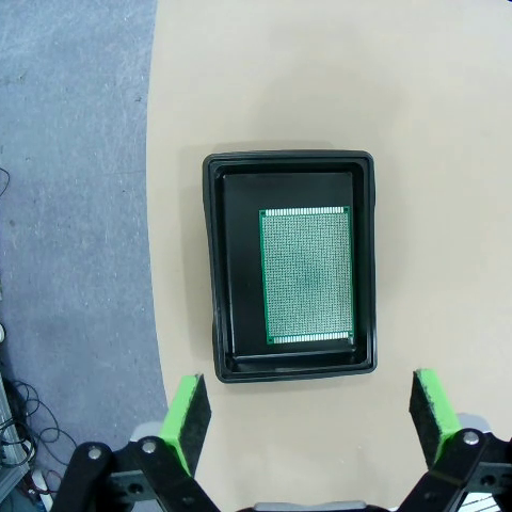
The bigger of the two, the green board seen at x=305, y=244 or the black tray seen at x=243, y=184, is the black tray.
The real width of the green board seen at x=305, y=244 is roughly 79 millimetres.
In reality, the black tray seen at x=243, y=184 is 134 millimetres wide.
